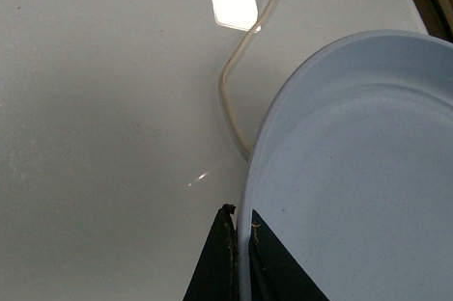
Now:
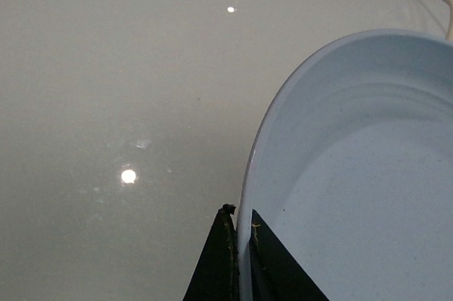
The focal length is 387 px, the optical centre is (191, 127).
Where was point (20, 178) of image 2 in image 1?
out of view
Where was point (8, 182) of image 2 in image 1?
out of view
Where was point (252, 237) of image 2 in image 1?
on the gripper
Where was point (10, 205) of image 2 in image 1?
out of view
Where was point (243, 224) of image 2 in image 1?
on the gripper
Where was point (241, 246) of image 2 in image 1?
on the gripper
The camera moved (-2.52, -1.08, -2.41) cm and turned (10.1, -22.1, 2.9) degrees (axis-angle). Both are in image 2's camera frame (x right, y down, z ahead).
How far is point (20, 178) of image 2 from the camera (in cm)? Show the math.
In image 1: out of view, so can't triangulate
Depth by eye ≈ 39.9 cm
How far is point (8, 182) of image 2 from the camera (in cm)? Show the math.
In image 1: out of view, so can't triangulate
Depth by eye ≈ 39.6 cm
